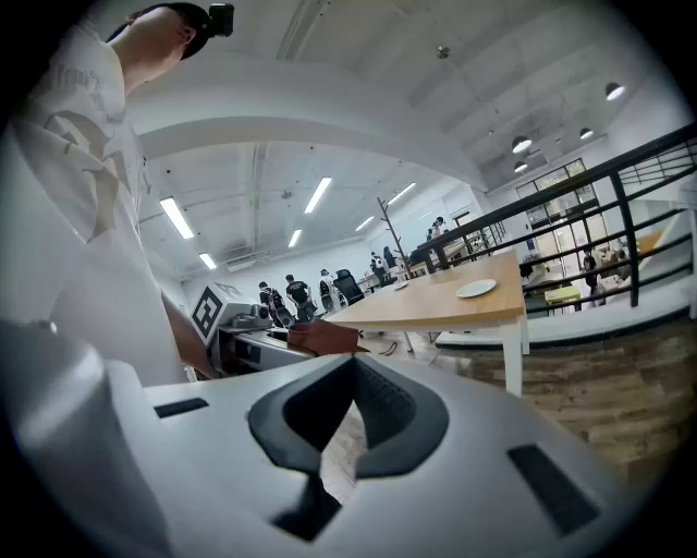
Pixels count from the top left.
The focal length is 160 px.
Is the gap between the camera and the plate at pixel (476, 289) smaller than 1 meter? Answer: yep
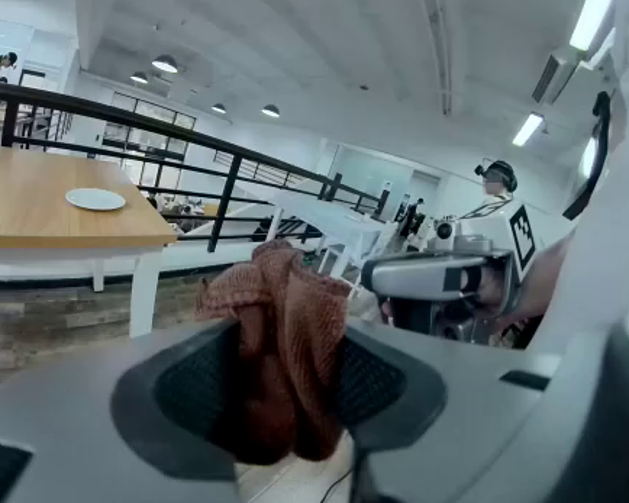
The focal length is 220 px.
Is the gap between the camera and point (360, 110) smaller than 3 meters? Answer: nope
